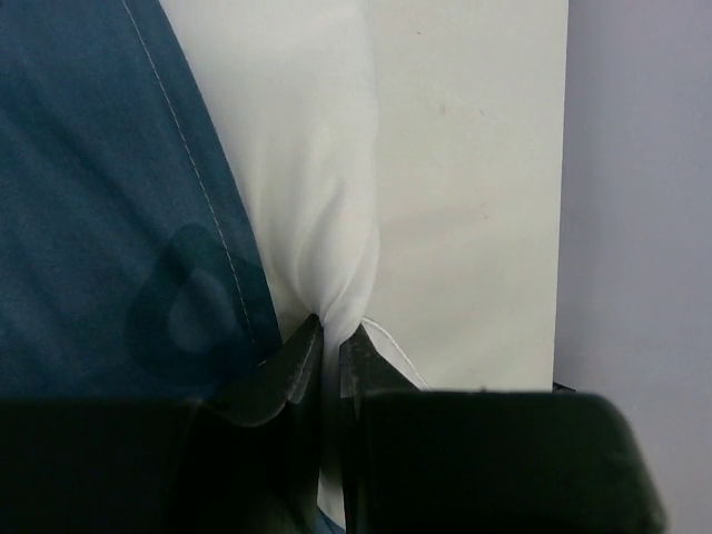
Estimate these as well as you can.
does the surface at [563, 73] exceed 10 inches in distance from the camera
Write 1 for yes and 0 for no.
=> 1
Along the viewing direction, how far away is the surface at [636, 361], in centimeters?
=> ~63.6 centimeters.
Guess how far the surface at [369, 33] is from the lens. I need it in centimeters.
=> ~37.7 centimeters.
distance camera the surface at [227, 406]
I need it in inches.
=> ~2.9 inches.
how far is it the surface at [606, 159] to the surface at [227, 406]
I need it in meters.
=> ~0.666 meters.
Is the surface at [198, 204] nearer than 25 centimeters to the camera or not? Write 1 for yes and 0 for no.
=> 1
